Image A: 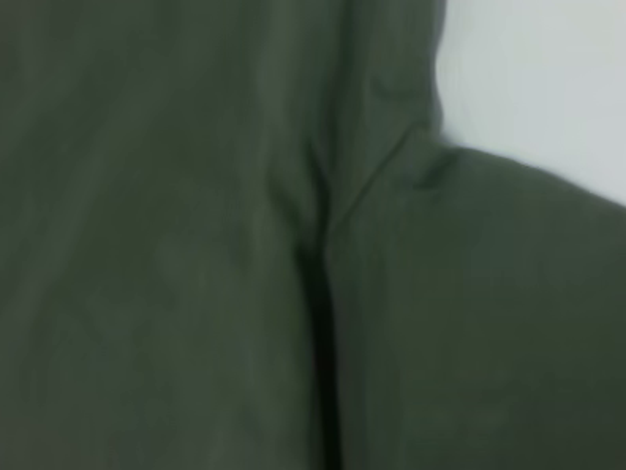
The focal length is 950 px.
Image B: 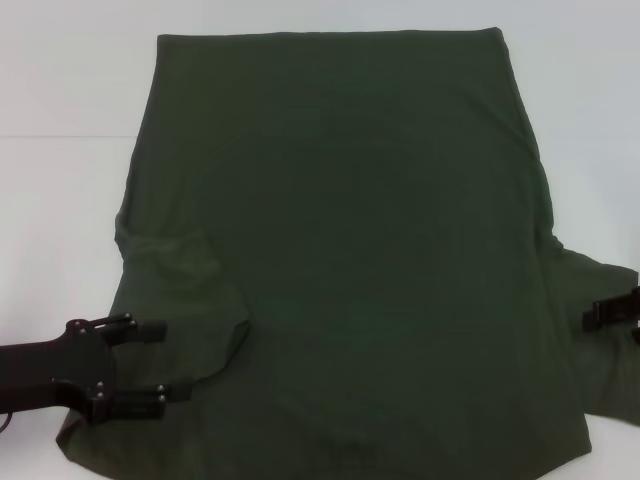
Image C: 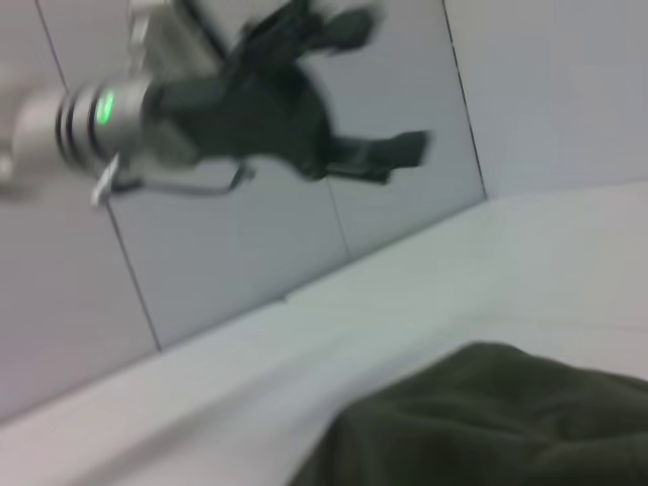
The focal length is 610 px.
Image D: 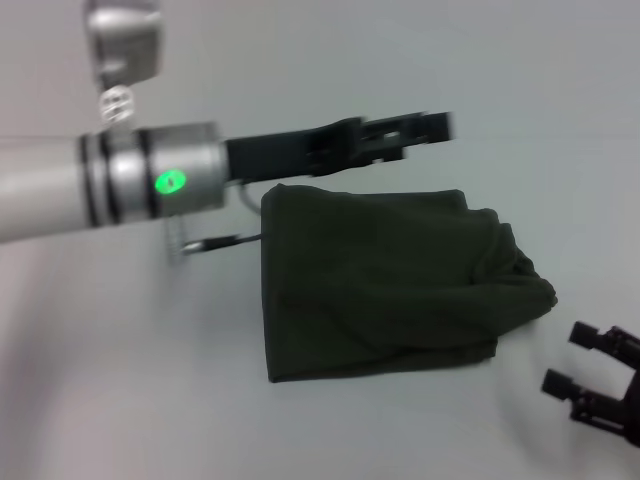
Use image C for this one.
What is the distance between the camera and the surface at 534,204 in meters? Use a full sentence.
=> The surface at 534,204 has a depth from the camera of 1.163m.
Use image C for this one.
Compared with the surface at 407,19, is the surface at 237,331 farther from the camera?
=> nope
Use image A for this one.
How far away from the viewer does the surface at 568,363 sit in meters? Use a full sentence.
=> The range from the camera to the surface at 568,363 is 0.209m.
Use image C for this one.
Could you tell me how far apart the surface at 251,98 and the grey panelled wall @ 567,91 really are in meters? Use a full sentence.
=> Going straight from the surface at 251,98 to the grey panelled wall @ 567,91 covers 0.867m.
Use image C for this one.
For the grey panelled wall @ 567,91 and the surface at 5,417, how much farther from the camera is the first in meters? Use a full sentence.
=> The offset in depth of the grey panelled wall @ 567,91 relative to the surface at 5,417 is 0.334m.
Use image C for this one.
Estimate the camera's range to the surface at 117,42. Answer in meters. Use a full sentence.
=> The estimated depth of the surface at 117,42 from the camera is 0.883m.
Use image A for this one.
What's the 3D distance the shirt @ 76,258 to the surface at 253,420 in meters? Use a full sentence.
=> The shirt @ 76,258 and the surface at 253,420 are 0.077m apart.
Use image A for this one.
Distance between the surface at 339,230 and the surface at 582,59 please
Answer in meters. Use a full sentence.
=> A string stretched from the surface at 339,230 to the surface at 582,59 would measure 0.071m.
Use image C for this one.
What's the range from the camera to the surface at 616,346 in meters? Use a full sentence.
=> The range from the camera to the surface at 616,346 is 0.508m.
